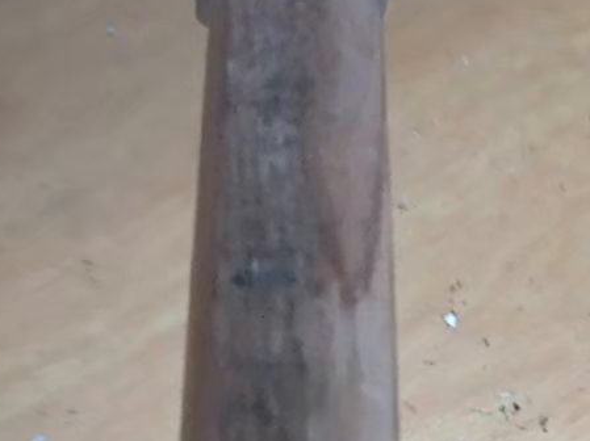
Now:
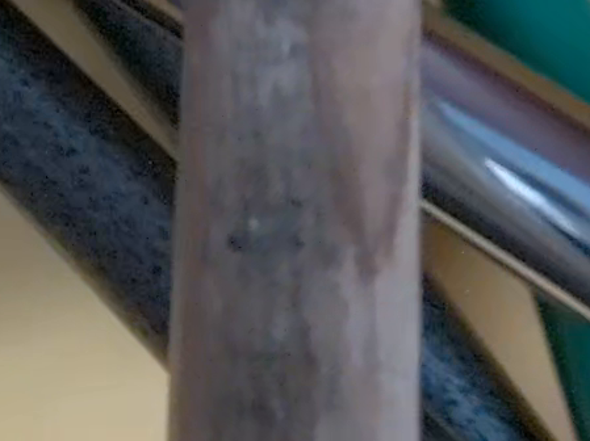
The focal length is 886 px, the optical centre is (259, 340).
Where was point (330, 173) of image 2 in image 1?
moved
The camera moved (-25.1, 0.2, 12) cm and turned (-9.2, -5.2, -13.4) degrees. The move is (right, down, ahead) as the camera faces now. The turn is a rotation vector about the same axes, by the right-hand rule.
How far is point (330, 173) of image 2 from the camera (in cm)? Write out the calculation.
In image 1: it moved, so can't triangulate
Depth by eye ≈ 8.1 cm
